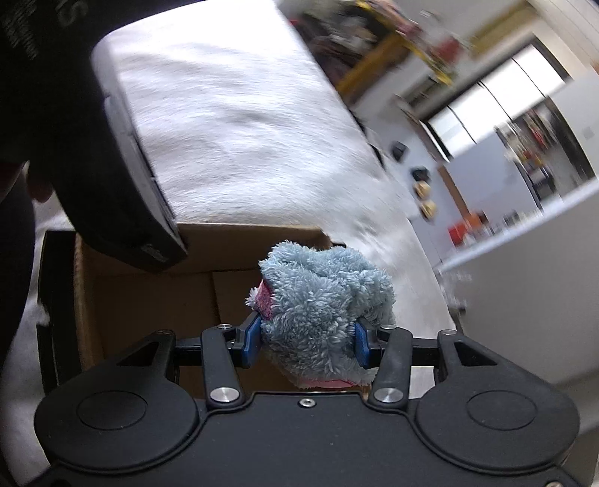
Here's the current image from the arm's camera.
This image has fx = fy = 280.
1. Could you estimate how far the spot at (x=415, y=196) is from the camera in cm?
166.7
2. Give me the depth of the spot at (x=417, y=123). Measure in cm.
255.4
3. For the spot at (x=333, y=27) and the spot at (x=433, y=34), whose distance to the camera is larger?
spot at (x=333, y=27)
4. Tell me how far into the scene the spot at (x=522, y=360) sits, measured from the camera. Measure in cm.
104.0
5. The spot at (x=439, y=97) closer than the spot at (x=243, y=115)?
no
